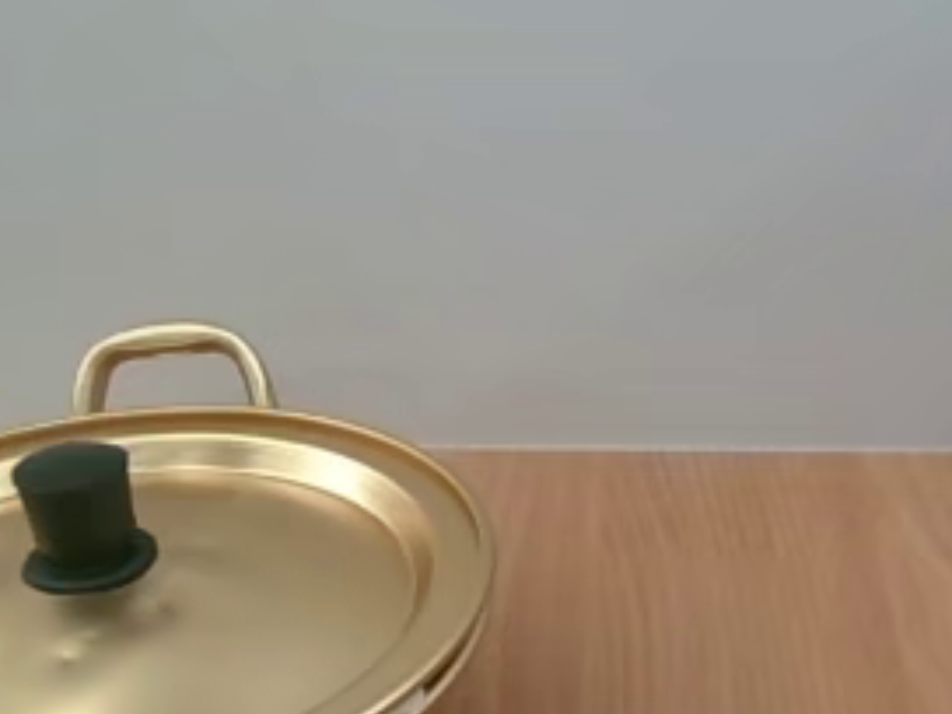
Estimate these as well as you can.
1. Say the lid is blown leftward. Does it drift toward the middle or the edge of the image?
The edge
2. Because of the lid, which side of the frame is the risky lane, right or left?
Left
